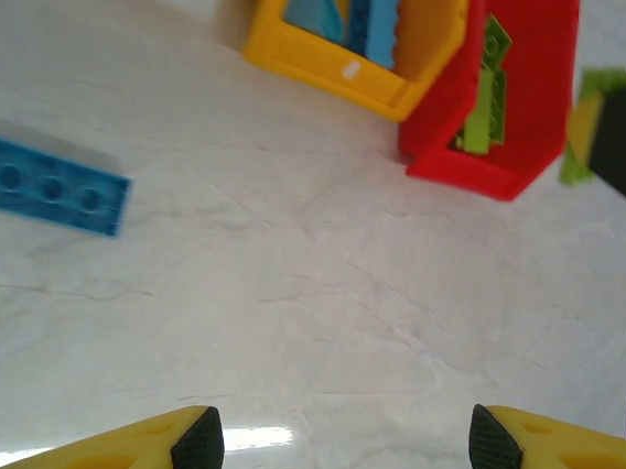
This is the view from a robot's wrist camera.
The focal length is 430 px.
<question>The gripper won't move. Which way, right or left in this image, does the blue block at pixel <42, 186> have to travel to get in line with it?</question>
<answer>right</answer>
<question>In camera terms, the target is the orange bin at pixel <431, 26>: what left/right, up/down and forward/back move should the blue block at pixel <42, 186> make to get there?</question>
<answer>197 mm right; 117 mm up; 77 mm forward</answer>
